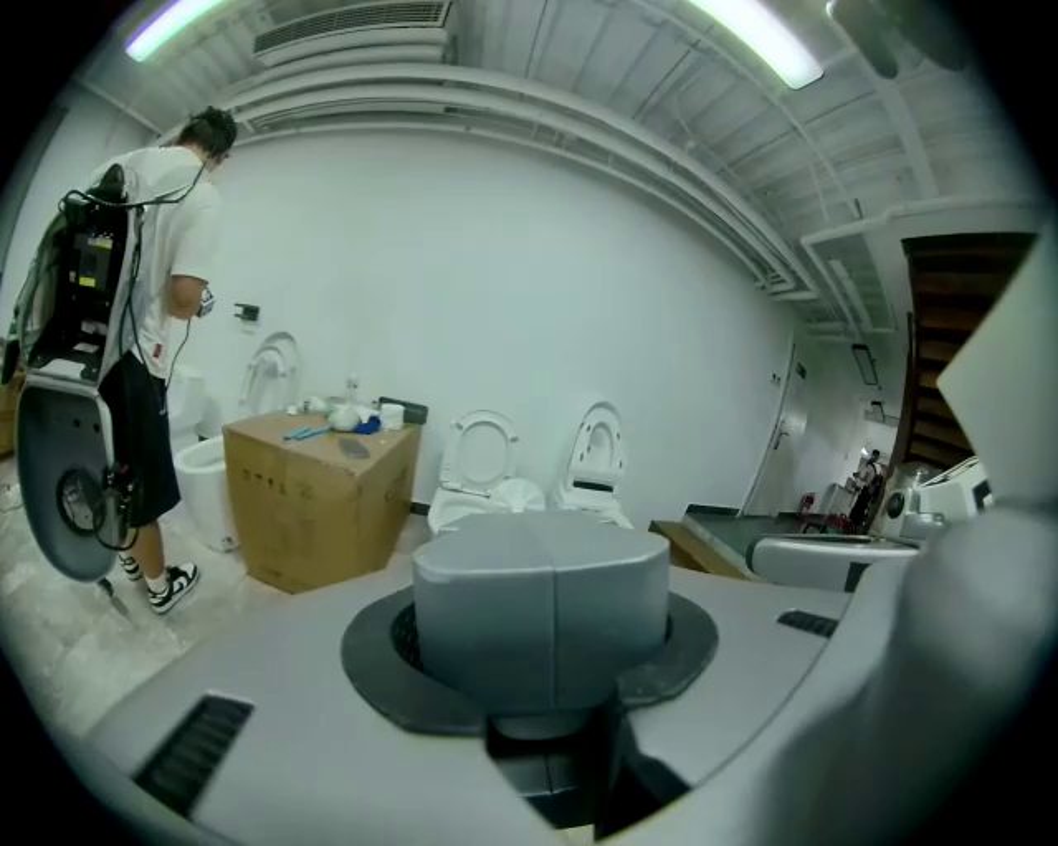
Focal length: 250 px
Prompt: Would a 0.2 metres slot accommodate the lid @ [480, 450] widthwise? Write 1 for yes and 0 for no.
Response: 0

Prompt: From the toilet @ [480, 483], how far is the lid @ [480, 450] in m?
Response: 0.164 metres

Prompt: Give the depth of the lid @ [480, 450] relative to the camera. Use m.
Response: 1.193 metres

